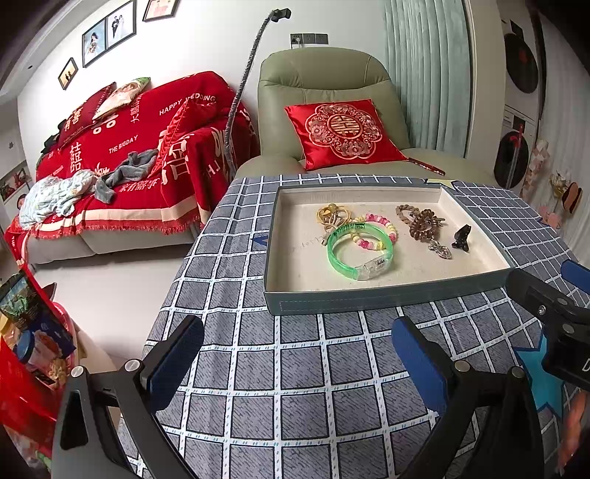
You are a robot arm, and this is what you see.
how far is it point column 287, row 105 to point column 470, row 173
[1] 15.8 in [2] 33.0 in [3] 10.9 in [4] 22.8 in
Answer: 2
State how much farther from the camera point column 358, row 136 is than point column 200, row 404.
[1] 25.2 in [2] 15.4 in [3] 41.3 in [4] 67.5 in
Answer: 1
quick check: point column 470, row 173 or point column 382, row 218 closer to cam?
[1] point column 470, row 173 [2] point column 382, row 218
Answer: 2
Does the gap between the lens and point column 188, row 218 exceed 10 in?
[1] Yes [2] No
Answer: 1
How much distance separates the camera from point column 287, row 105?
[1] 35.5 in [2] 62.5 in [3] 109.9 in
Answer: 1
